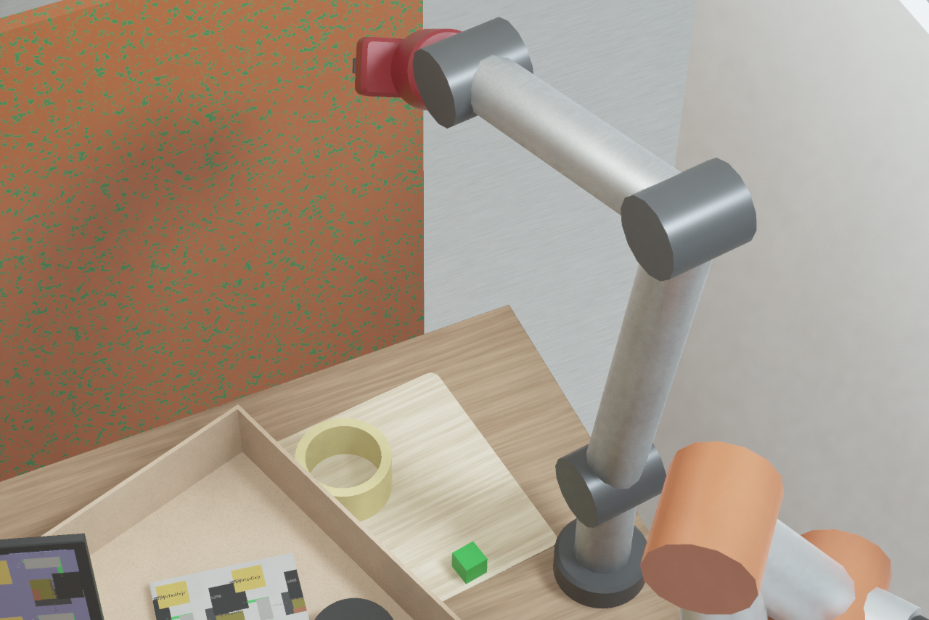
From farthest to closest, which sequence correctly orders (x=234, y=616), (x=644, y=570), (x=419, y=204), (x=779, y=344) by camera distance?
1. (x=419, y=204)
2. (x=779, y=344)
3. (x=234, y=616)
4. (x=644, y=570)

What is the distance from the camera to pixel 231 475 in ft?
6.99

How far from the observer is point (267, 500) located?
6.926 feet

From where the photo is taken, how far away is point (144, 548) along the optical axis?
6.801ft

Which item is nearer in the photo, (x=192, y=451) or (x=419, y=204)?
(x=192, y=451)

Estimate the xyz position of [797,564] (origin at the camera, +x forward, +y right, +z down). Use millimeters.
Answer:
(1699, 268, 205)

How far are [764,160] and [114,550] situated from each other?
0.74 meters

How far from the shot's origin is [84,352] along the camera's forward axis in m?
2.43

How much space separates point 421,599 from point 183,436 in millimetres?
339

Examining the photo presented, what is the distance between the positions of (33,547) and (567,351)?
1683 mm

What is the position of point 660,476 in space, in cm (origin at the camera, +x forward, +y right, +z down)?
(192.6, 18.0, 15.2)

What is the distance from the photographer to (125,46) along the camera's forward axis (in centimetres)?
212.0

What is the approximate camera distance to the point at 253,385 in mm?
2615

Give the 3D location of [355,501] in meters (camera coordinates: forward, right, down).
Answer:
(2.068, -0.107, 0.188)

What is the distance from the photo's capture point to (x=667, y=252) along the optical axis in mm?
1566

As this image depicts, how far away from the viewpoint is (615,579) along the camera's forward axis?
2019 mm

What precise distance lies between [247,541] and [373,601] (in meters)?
0.14

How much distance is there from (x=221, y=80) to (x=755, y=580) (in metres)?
0.90

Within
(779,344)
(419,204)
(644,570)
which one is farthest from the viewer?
(419,204)

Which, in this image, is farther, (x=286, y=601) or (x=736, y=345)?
(x=736, y=345)

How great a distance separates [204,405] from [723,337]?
0.69 m

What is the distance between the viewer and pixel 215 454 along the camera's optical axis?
211.6 centimetres
